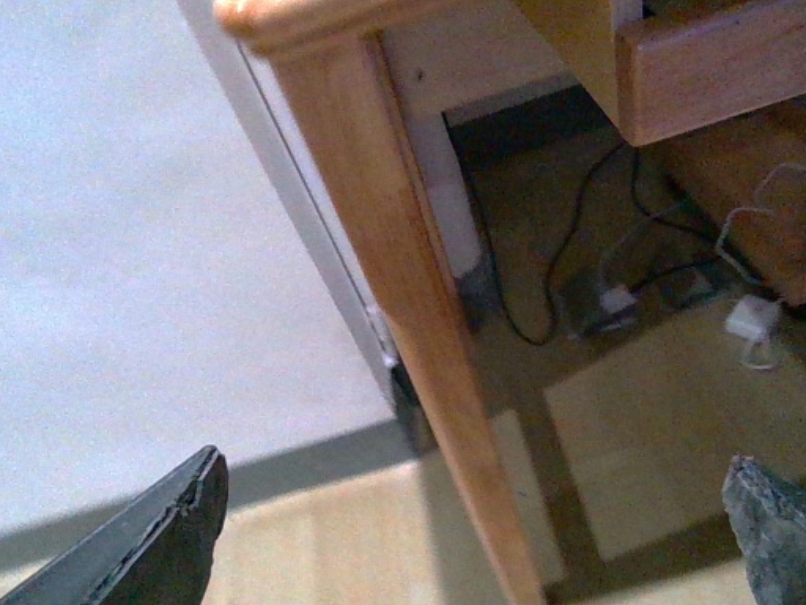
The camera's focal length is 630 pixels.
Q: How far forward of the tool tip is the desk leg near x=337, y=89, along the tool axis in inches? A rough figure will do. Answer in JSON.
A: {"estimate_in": 7}
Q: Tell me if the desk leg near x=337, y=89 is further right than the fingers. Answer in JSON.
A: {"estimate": false}
